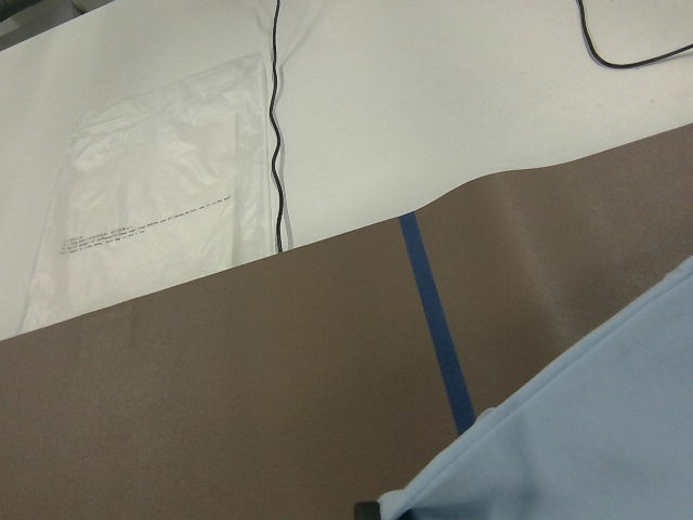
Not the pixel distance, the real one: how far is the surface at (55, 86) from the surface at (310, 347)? About 69.8 centimetres
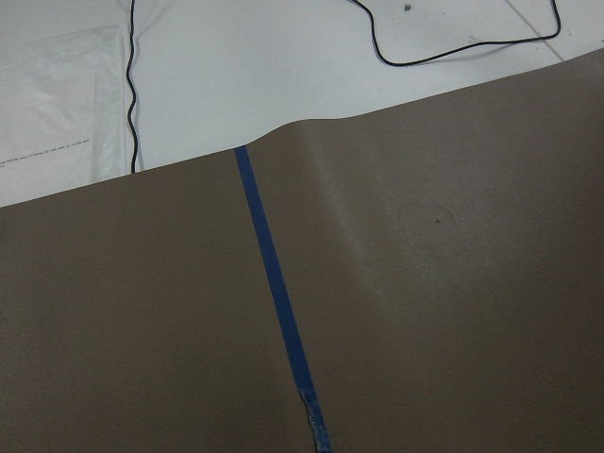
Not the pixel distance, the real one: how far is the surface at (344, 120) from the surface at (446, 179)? About 9.7 centimetres
